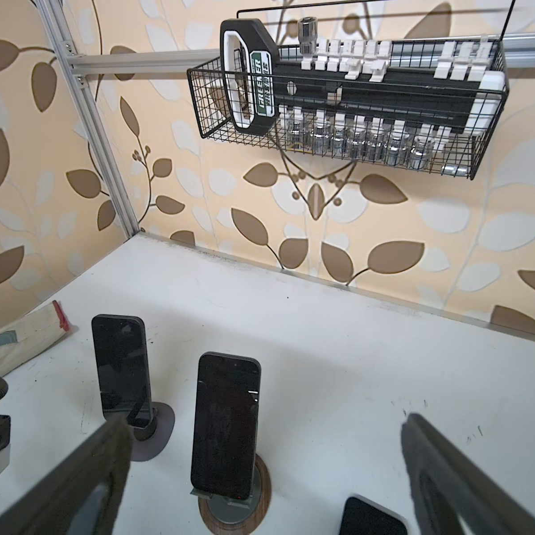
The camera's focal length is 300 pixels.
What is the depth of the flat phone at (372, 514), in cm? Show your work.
Physical size ≈ 6.7 cm
Opposite edges: (342, 514), (398, 514)
Apparent size = 398 − 342 = 56 px
Distance = focal length × physical size ÷ apparent size = 300 × 6.7 ÷ 56 = 35.9 cm
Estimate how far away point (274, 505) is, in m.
0.372
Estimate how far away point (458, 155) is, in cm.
31.8
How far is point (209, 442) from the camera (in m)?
0.333
